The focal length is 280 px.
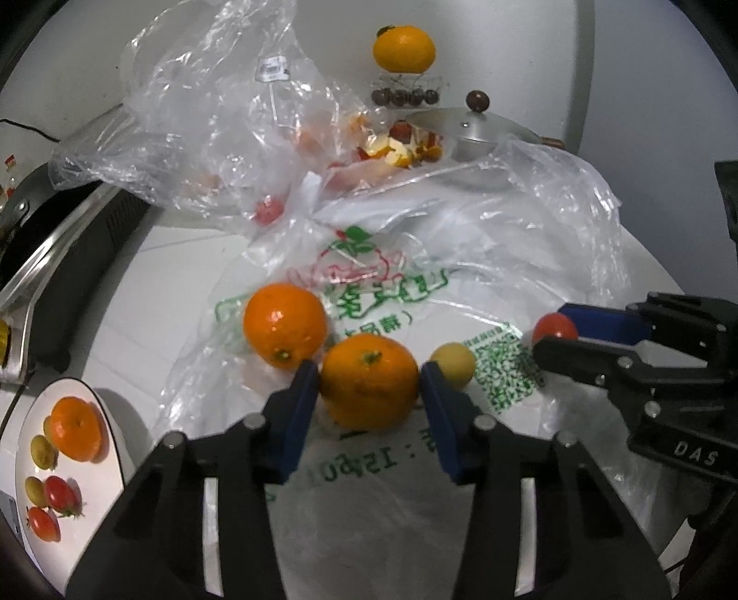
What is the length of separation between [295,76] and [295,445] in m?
0.285

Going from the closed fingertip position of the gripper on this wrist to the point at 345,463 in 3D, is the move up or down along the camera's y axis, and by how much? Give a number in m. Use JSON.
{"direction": "down", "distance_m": 0.042}

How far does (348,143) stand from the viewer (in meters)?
0.254

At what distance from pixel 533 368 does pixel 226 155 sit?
0.282m

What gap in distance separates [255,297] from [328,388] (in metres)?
0.059

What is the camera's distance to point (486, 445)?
6.7 centimetres

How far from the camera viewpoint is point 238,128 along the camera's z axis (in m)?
0.193

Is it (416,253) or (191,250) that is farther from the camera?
(191,250)

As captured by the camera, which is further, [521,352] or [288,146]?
[288,146]

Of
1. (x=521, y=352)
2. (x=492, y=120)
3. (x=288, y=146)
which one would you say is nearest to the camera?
(x=521, y=352)

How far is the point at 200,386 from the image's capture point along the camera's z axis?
0.440 feet

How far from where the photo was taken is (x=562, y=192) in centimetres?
14.9

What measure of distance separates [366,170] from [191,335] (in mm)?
160

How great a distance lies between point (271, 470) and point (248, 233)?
0.226 metres

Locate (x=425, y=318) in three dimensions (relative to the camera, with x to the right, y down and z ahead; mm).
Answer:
(37, 13, 172)

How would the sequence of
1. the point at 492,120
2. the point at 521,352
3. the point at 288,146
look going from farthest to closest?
the point at 492,120 → the point at 288,146 → the point at 521,352

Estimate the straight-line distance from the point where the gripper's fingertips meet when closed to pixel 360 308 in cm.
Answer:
5.6

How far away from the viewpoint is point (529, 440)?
69 millimetres

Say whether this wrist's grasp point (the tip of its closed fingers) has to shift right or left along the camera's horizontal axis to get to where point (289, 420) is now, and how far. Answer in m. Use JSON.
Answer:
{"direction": "left", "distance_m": 0.023}

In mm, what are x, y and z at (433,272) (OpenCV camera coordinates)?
(47, -18, 195)

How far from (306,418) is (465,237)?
16.0cm

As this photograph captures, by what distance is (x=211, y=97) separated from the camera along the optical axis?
0.543 ft

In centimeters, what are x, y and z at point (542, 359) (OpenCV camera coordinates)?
(8.5, 3.0, 11.6)

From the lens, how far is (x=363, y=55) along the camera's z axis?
1.220 ft

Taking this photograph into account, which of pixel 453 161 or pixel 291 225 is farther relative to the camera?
pixel 453 161

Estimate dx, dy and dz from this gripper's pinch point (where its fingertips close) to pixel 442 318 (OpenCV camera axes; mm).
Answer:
(47, -22, 41)

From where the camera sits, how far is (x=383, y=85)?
348 millimetres
